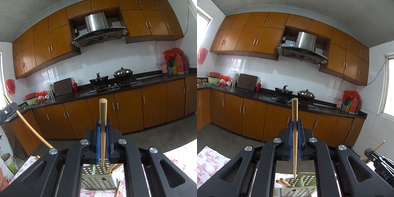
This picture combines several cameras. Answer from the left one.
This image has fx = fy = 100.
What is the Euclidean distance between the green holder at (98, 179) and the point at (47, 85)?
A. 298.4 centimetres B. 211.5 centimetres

B.

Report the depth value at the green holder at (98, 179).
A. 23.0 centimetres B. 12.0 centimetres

A.

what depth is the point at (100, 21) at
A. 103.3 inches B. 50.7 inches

B.

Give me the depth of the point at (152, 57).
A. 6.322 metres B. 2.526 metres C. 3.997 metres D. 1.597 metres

D.

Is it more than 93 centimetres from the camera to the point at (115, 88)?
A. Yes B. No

A.

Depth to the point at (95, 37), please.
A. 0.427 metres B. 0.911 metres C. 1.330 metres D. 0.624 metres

C.

